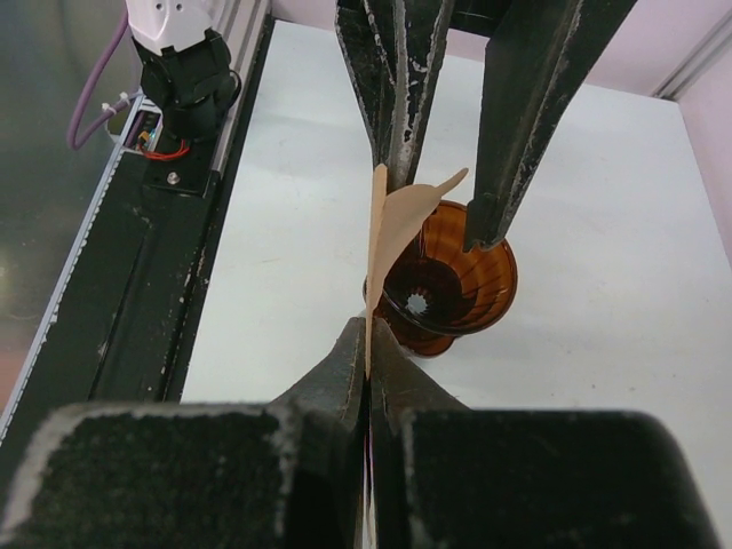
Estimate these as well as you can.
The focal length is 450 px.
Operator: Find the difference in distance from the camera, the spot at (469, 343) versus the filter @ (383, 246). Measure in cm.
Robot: 39.7
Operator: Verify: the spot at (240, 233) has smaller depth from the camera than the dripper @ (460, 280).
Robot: Nope.
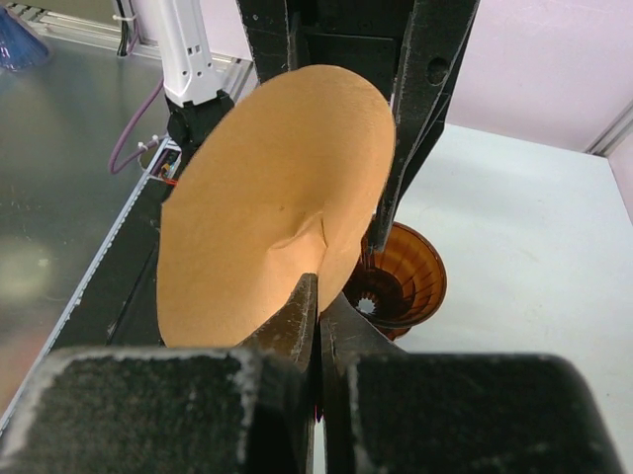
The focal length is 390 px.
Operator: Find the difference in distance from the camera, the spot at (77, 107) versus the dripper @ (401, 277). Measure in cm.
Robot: 30.3
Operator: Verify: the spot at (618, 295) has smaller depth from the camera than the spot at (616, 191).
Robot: Yep.
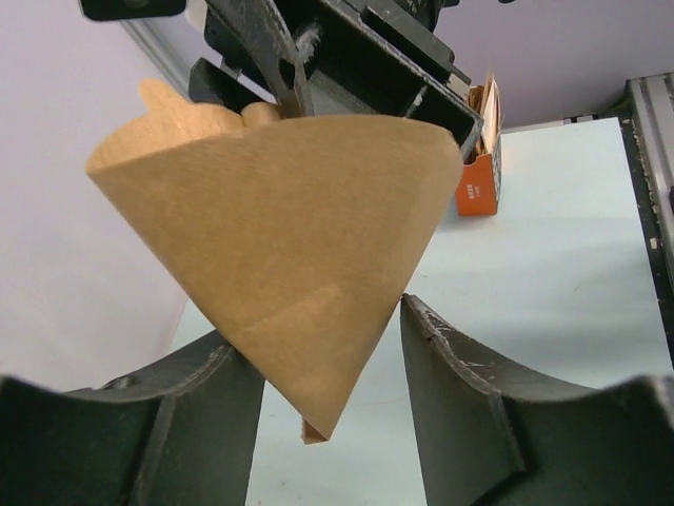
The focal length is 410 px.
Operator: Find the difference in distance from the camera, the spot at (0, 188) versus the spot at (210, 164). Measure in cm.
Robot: 41.4
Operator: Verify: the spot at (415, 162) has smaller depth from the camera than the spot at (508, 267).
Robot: Yep.
